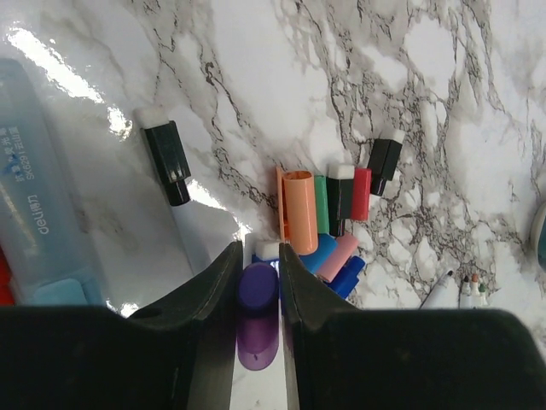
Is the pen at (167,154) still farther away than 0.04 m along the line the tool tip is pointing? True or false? false
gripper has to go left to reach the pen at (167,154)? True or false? true
